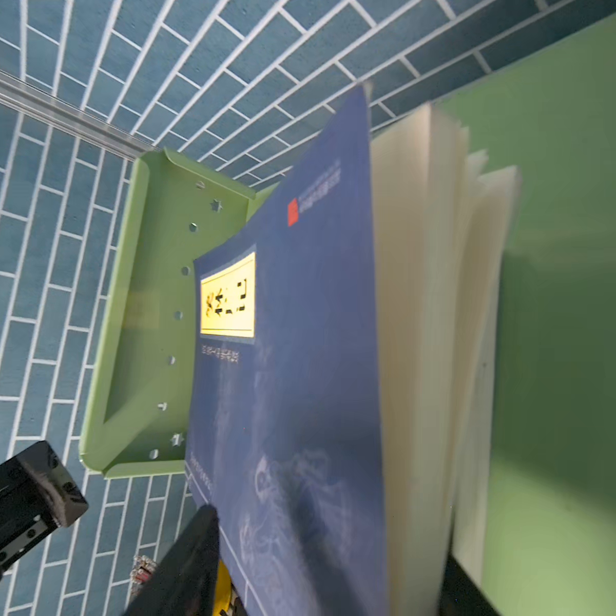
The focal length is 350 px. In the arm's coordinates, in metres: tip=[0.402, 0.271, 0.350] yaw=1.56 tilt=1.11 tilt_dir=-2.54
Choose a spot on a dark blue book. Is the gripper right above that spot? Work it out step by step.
Dark blue book: at (316, 544)
Where the gripper would land: (295, 522)
Error right in the image: about 0.013 m
Error up in the image: about -0.003 m
Image right, in the arm's axes = (cos(yaw), sin(yaw)) = (cos(1.56), sin(1.56)) = (0.011, 1.000)
Image up, in the arm's axes = (-sin(yaw), cos(yaw)) = (-1.000, 0.011)
Move = error right * image right + error up * image up = 0.013 * (0.011, 1.000) + (-0.003) * (-1.000, 0.011) = (0.003, 0.013) m
New position = tip + move = (0.402, 0.271) + (0.003, 0.013) = (0.405, 0.284) m
Length of the move = sqrt(0.003^2 + 0.013^2) = 0.013 m
Lined up (within 0.02 m)? 0.013 < 0.02, so yes
